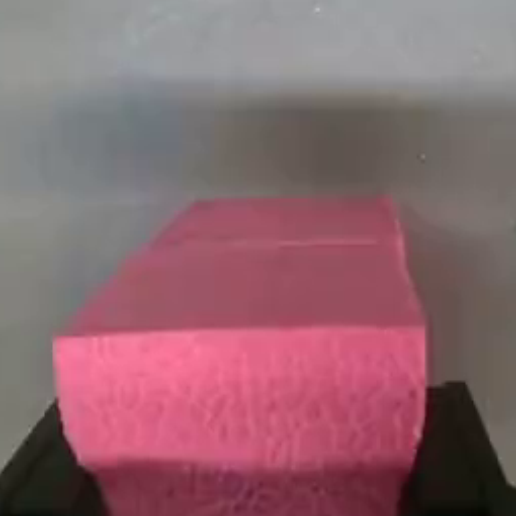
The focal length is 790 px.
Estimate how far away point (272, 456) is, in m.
0.115
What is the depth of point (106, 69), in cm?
24.0
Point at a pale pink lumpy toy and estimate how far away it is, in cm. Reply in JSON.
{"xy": [241, 371], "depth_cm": 11.3}
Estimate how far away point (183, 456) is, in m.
0.115
